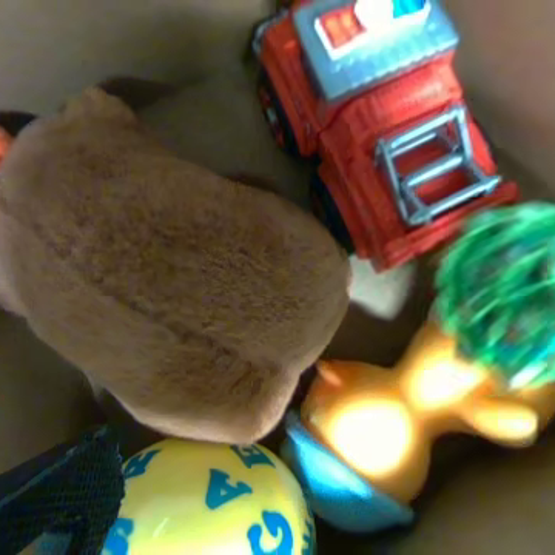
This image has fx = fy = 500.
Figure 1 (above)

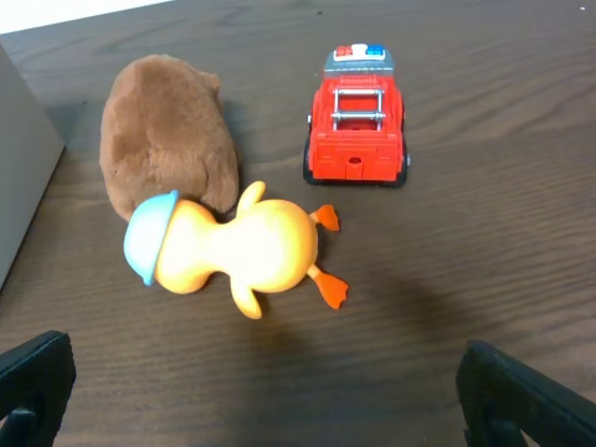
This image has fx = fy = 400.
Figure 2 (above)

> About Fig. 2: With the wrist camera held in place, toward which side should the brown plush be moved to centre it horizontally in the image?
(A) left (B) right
B
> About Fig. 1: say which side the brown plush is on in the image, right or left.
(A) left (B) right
A
